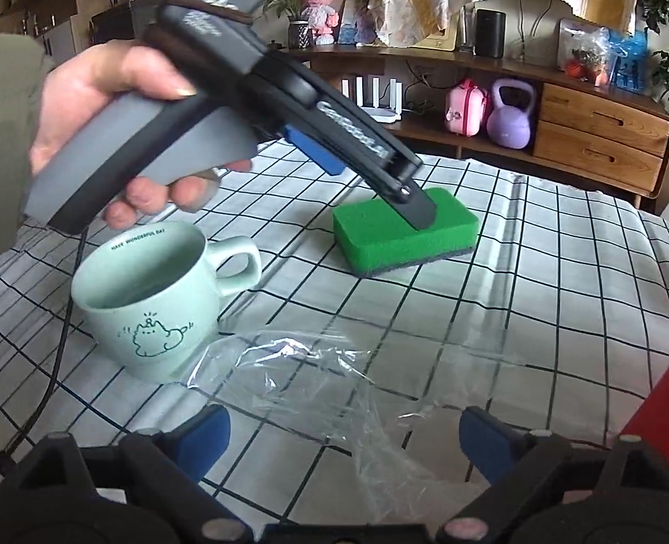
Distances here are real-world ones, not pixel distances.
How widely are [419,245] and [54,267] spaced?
0.35m

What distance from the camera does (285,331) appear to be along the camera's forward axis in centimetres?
26.1

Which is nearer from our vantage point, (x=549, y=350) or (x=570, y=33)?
(x=549, y=350)

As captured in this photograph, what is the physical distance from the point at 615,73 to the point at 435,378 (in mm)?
1647

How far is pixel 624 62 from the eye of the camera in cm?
114.4

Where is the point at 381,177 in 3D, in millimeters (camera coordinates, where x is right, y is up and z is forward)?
(20, 41, 177)

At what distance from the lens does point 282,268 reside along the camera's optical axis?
315 millimetres

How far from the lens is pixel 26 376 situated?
0.24 meters

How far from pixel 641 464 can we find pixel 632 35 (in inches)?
63.11

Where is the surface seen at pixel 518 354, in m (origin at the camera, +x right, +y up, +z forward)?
(0.115, -0.049, 0.234)

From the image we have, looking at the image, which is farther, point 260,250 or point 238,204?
point 238,204

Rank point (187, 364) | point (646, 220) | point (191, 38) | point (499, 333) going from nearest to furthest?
1. point (191, 38)
2. point (187, 364)
3. point (499, 333)
4. point (646, 220)

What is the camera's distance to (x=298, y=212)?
15.16 inches

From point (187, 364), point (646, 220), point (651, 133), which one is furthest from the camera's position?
point (651, 133)

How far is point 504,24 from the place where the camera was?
130.9 cm

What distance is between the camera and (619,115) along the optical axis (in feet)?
3.50

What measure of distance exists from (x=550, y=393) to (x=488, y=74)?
57.07 inches

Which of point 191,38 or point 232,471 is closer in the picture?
point 191,38

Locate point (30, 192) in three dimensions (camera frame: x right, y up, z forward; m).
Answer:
(-0.146, 0.042, 0.156)

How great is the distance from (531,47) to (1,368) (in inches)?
72.08

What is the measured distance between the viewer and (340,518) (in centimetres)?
16.4

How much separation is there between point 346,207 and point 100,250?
7.49 inches

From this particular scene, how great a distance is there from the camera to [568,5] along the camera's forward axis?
1162mm
